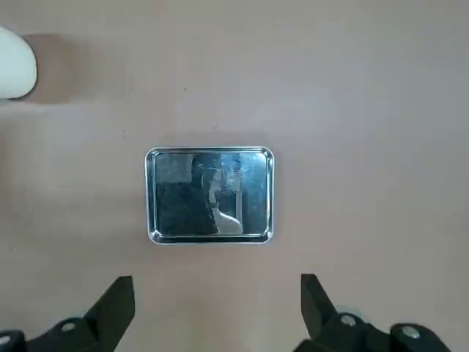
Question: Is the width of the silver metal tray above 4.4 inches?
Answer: yes

